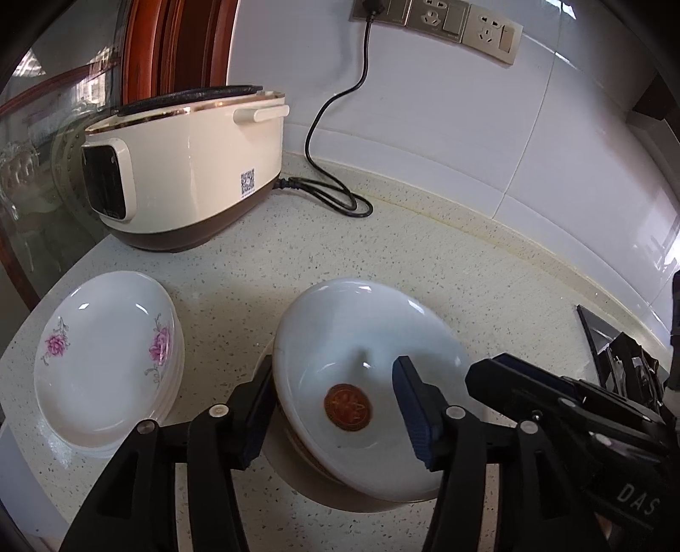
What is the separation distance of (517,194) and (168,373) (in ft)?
1.718

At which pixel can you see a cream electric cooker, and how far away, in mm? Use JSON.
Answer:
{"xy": [183, 169], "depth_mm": 192}

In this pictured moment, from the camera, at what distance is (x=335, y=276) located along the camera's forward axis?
27.7cm

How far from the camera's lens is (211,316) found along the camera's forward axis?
0.215 metres

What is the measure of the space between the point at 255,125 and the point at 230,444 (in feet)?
0.930

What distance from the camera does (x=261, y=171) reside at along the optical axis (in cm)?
28.6

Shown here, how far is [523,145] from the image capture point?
29.1 cm

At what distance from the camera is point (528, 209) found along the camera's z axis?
35.7 centimetres

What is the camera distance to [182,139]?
0.171 m

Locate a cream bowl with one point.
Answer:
(293, 471)

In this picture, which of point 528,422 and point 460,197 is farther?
point 460,197

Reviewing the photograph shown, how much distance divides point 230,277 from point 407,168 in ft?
1.089

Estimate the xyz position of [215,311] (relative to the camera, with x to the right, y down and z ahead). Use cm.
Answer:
(-10.8, 1.7, 22.0)

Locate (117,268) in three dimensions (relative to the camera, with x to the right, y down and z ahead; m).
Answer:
(-0.255, -0.028, 0.227)

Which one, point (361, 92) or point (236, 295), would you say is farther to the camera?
point (361, 92)

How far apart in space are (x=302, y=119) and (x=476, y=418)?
479 mm

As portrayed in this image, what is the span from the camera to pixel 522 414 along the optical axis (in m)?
0.071

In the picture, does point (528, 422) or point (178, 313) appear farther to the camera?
point (178, 313)

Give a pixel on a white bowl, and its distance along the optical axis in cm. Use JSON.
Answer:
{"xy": [365, 339], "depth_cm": 13.3}

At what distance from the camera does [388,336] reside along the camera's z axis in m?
0.135
